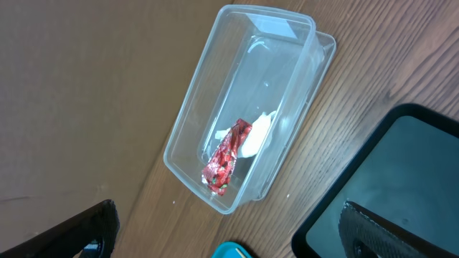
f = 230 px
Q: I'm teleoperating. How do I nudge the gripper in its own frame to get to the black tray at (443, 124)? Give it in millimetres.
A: 270 millimetres right, 45 millimetres down, 195 millimetres forward
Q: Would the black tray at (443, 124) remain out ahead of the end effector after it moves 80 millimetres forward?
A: Yes
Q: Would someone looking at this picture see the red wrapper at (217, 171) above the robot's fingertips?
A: Yes
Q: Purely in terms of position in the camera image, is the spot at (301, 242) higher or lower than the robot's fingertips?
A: Lower
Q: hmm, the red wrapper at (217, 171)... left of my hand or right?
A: Left
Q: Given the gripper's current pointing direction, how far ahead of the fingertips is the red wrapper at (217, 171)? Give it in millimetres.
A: 268 millimetres
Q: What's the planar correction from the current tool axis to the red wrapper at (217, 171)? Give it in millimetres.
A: 19 millimetres left, 168 millimetres down
